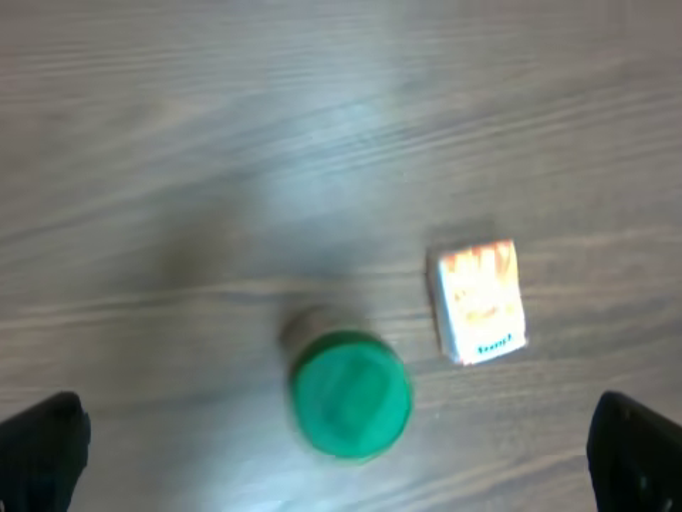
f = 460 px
Quick sanity check: is the ribbed green cap near 351,396 closer than 10 inches to the end effector tips?
(A) No
(B) Yes
B
